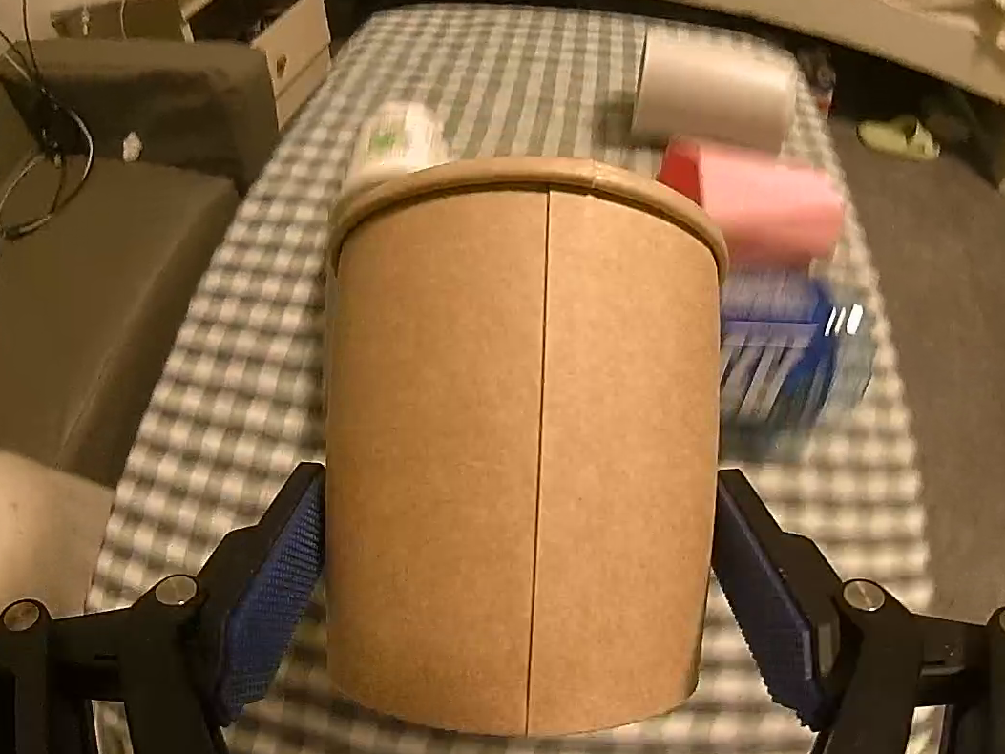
Is the brown paper cup near 523,415's width under 15 centimeters?
Options: Yes | No

Yes

Hey, which is nearer the camera, the brown paper cup near 523,415 or the pink box?
Options: the brown paper cup | the pink box

the brown paper cup

Camera distance of the white cylinder near 699,88?
Options: 33.2 centimeters | 4.0 centimeters | 16.4 centimeters | 8.1 centimeters

33.2 centimeters

Next, the distance between the white cylinder near 699,88 and the pink box near 778,212.
Options: 10.6 centimeters | 5.3 centimeters | 7.5 centimeters

10.6 centimeters

